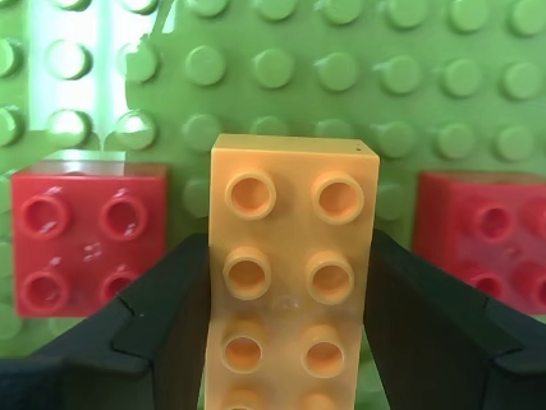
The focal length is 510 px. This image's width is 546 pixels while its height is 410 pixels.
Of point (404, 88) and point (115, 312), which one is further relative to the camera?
point (404, 88)

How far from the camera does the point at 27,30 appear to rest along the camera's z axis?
4.44 inches

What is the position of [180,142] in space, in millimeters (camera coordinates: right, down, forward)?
(-23, -16, 124)

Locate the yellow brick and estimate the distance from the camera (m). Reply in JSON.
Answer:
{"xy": [290, 293], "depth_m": 0.104}

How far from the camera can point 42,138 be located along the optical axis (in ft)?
0.392

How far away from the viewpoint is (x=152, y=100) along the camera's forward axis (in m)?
0.121

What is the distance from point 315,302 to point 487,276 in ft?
0.149

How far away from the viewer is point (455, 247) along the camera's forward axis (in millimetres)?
123

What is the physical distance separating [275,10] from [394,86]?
0.035 m

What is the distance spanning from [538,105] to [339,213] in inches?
2.87

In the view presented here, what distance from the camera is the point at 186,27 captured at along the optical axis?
118 millimetres

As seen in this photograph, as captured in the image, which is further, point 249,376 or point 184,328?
point 249,376

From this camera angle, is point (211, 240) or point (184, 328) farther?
point (211, 240)

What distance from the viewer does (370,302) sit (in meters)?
0.099

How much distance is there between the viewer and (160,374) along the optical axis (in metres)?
0.062

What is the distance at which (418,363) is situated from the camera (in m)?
0.080

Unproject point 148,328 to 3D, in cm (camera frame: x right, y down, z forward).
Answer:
(-1.6, 1.6, 6.5)

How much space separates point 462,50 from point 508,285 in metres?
0.059
